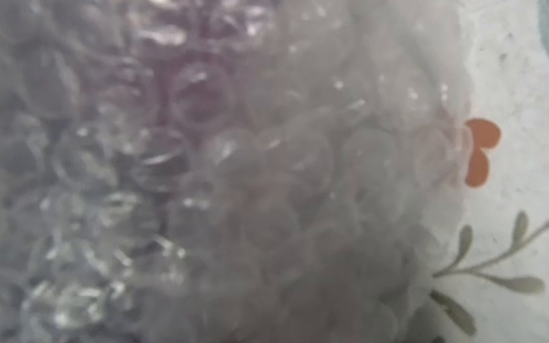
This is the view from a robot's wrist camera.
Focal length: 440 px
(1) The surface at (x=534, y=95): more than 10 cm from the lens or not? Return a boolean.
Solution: False
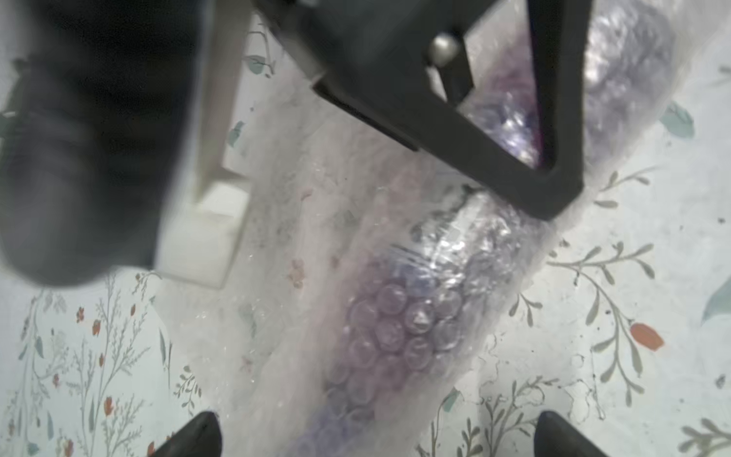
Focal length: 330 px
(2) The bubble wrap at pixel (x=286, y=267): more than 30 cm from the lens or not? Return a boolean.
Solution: False
